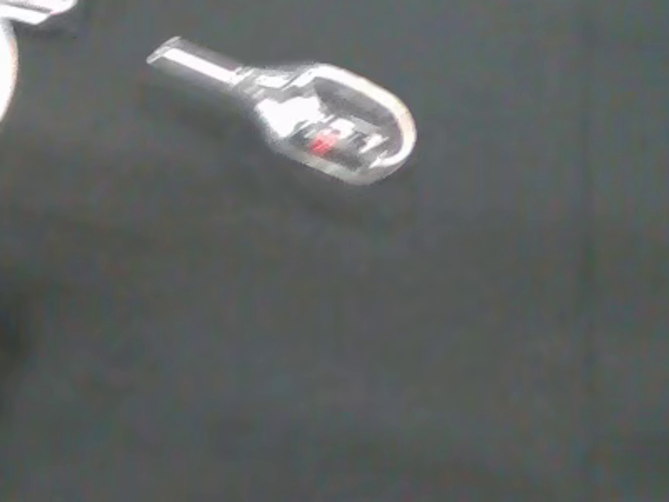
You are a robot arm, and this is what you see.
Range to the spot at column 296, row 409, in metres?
0.338 metres

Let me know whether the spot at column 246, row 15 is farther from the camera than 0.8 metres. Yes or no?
no

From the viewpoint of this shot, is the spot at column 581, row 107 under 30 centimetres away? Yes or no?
no

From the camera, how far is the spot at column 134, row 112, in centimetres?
39.5 centimetres

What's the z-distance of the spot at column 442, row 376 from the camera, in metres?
0.356 metres

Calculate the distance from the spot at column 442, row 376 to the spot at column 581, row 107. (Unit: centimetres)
15.1 centimetres

